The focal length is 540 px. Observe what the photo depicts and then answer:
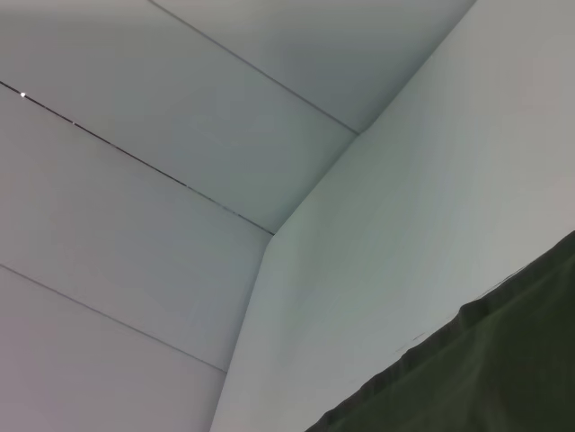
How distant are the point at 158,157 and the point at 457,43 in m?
0.68

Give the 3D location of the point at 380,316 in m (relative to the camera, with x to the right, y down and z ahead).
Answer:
(0.098, 0.110, 0.610)

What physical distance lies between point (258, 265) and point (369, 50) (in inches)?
21.69

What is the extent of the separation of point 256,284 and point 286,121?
37.6cm

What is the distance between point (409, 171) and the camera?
75.0 centimetres

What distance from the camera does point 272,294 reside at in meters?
1.05

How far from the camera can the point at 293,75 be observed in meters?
1.01

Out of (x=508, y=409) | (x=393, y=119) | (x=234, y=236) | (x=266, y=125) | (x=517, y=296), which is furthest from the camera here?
(x=234, y=236)

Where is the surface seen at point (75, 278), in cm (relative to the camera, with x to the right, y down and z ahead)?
(-41.0, 11.4, 103.1)

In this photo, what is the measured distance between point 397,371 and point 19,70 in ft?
3.26

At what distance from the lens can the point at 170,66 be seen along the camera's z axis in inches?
41.22

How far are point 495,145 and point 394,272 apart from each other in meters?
0.18

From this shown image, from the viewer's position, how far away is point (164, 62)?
41.11 inches

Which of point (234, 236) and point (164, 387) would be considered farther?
point (234, 236)

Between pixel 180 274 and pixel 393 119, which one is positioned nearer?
pixel 393 119

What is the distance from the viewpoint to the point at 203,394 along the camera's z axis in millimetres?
1033

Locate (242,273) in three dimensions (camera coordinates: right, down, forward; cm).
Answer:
(-11.5, 12.5, 122.8)

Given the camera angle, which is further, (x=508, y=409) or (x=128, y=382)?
(x=128, y=382)

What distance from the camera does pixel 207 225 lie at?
1.25 metres

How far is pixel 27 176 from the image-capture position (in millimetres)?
1091

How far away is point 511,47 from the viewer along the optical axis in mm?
659

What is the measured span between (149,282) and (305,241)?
0.33m

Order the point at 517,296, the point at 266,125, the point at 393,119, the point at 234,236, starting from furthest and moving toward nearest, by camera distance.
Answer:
the point at 234,236 > the point at 266,125 > the point at 393,119 > the point at 517,296
